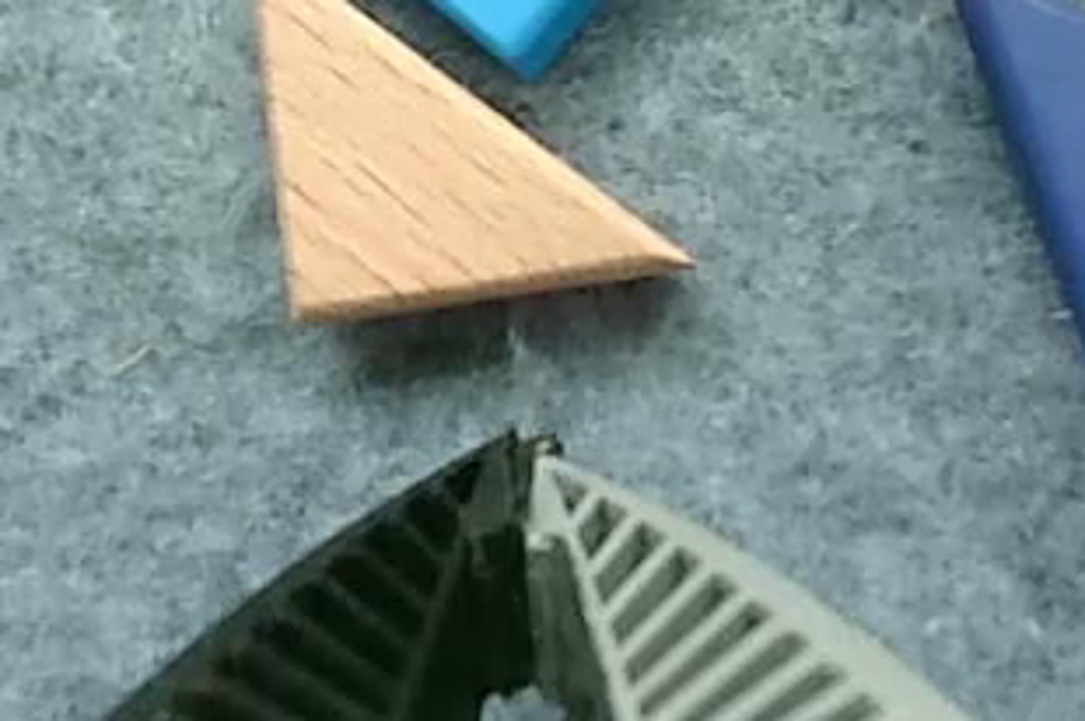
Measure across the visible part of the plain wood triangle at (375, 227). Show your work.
Real size ≈ 2.3 cm
Endpoints: (309, 318), (473, 95)
Size in the image = √((473 - 309)² + (318 - 95)²) = 277 px
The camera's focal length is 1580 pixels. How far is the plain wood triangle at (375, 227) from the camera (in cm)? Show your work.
Distance from the camera = focal length × real size / size in the image = 1580 × 2.3 / 277 = 13.1 cm
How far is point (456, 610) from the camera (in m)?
0.110
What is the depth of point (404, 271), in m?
0.133
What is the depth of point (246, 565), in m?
0.143
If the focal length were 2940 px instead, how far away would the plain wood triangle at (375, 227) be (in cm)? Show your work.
Distance from the camera = focal length × real size / size in the image = 2940 × 2.3 / 277 = 24.4 cm
